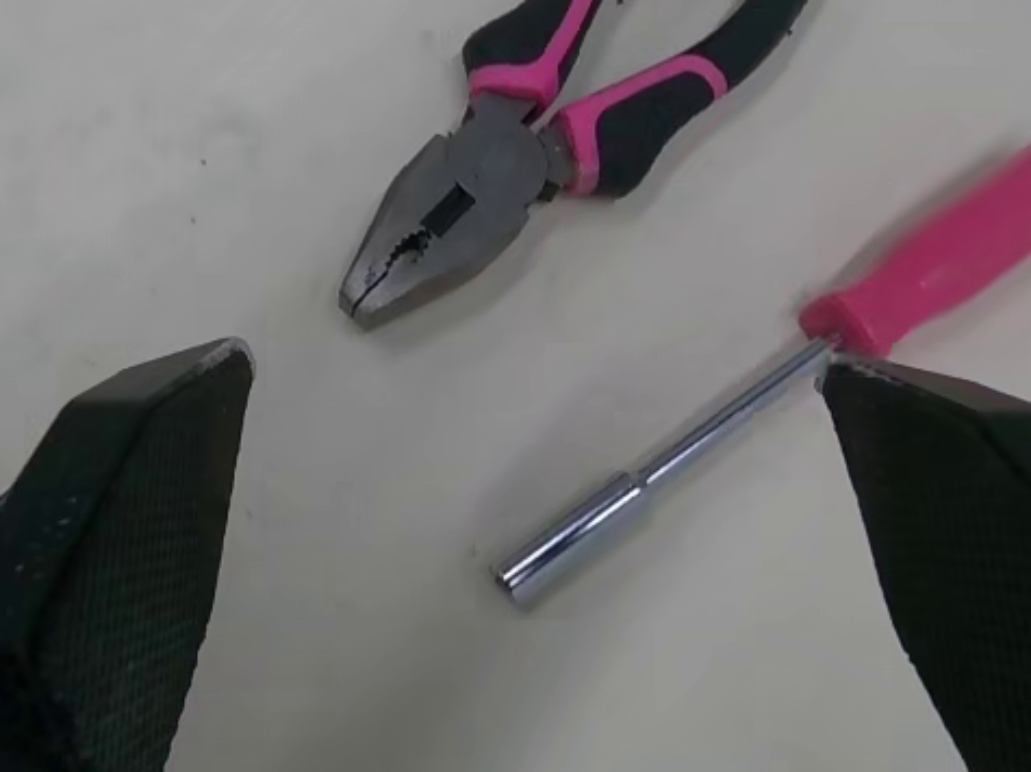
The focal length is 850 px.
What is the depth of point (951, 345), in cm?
19.4
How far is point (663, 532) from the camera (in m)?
0.171
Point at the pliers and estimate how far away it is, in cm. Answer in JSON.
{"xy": [454, 209], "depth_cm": 16.8}
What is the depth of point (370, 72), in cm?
18.8
